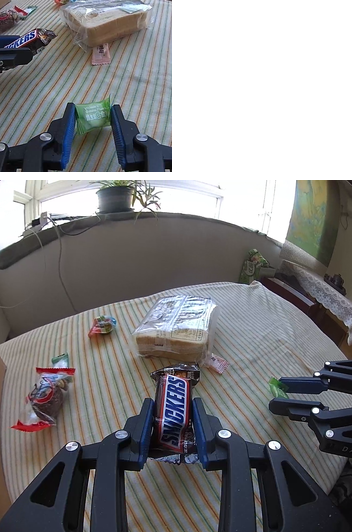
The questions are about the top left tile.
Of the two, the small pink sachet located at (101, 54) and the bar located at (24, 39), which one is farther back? Of the small pink sachet located at (101, 54) and the bar located at (24, 39), the more distant from the viewpoint is the small pink sachet.
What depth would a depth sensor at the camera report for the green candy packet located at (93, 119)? The distance from the camera to the green candy packet located at (93, 119) is 11.7 cm.
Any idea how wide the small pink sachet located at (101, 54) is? A grasp on the small pink sachet located at (101, 54) requires a jaw opening of about 2.2 cm.
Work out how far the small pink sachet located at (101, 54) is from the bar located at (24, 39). Straight-line distance, the small pink sachet located at (101, 54) to the bar located at (24, 39): 9.3 cm.
